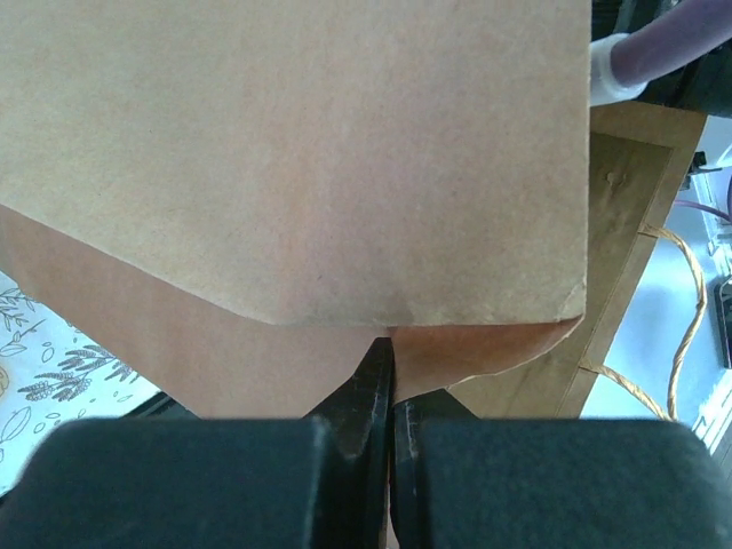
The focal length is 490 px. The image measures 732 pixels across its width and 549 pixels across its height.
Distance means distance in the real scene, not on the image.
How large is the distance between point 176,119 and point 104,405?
250 mm

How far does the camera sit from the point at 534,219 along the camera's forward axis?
0.095 meters

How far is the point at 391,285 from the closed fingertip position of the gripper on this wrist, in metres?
0.046

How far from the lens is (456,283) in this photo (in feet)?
0.330

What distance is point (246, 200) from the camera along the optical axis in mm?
123

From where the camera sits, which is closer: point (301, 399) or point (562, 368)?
point (301, 399)

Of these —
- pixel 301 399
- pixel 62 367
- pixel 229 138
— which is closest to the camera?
pixel 229 138

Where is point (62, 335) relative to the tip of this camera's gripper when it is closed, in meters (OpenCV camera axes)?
(-0.190, 0.016, 0.157)

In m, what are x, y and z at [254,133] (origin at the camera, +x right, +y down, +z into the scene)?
(-0.027, -0.034, 0.122)

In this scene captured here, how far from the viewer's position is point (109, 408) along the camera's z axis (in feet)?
1.046

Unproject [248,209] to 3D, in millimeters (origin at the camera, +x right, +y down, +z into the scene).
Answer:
(-28, -16, 122)

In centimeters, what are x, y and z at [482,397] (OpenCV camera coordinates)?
(4.8, 5.1, 19.9)

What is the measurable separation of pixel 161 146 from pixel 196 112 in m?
0.013

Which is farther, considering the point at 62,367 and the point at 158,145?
the point at 62,367

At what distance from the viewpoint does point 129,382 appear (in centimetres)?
32.4

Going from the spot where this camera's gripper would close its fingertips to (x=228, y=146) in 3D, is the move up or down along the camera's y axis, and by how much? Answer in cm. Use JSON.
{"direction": "up", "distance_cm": 5.2}

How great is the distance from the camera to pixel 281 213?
118 mm

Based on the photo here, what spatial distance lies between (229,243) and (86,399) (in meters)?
0.248

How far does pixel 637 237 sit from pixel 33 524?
20.2 centimetres

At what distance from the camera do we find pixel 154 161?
0.435 feet

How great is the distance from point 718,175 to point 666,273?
7.08 inches

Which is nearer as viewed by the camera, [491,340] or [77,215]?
[491,340]

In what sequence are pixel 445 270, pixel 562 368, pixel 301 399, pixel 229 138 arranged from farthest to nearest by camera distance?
pixel 562 368 → pixel 301 399 → pixel 229 138 → pixel 445 270

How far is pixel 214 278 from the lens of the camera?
12.3 centimetres

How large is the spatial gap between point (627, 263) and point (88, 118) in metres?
0.188

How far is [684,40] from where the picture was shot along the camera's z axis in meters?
0.064

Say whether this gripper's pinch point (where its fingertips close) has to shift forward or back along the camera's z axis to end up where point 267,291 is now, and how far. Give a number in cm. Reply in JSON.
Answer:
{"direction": "back", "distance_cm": 3.0}
